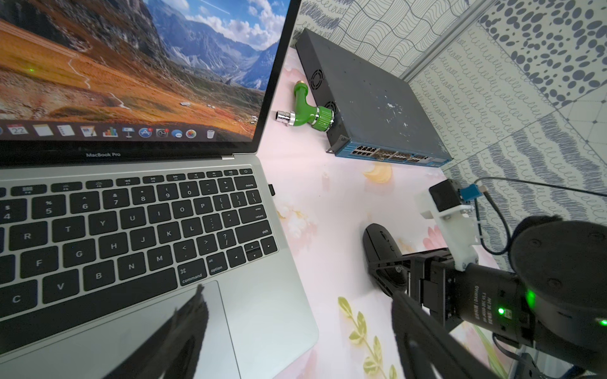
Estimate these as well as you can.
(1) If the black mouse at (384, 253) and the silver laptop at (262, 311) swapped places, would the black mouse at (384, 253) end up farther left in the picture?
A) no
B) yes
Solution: B
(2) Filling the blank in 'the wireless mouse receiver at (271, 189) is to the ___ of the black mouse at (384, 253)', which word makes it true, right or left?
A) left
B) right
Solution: A
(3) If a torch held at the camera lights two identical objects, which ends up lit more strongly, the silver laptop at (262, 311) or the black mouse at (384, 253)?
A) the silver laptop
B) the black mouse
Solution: A
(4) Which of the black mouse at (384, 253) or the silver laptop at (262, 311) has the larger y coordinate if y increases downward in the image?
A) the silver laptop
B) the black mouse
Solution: A
